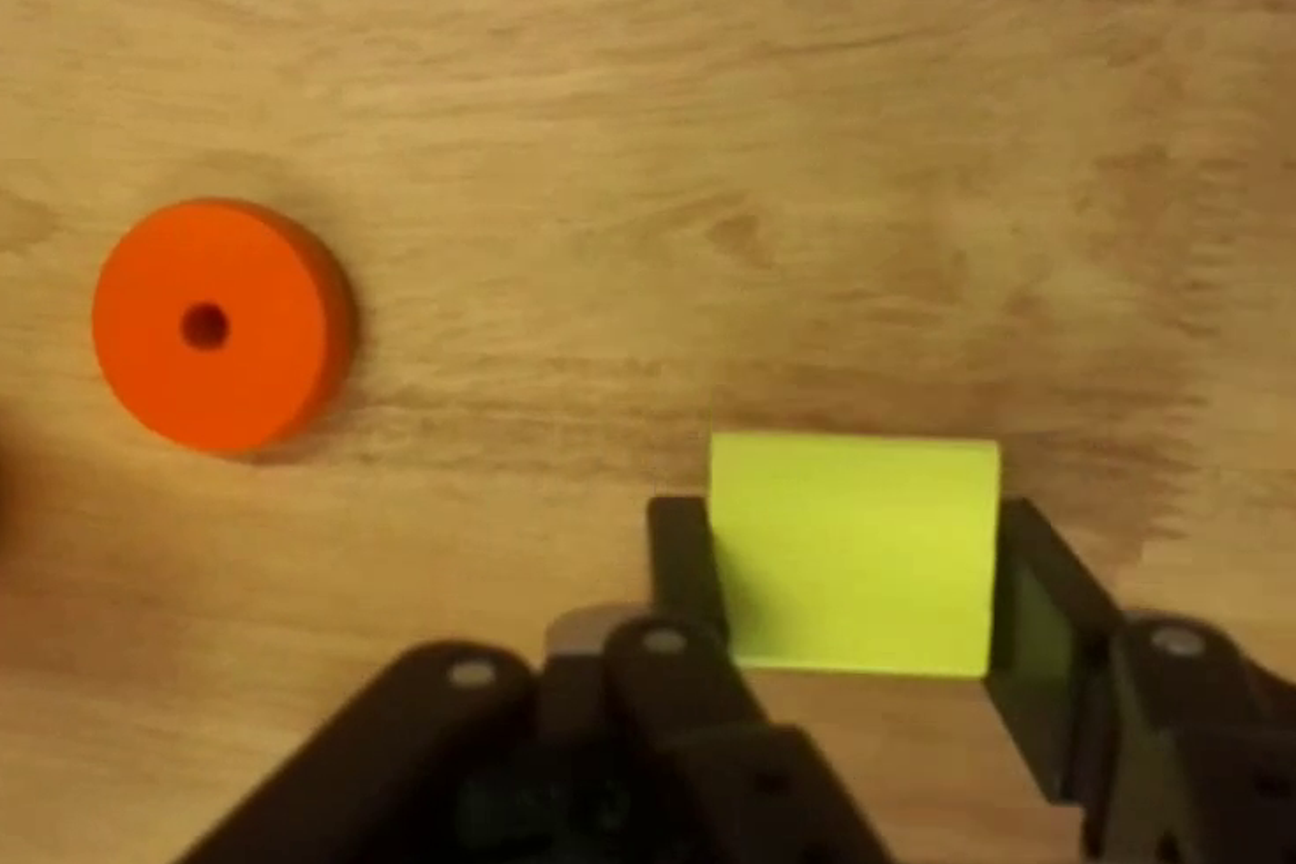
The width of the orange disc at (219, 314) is 0.04m.
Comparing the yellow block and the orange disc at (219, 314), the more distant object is the orange disc.
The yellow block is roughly 0.03m across.
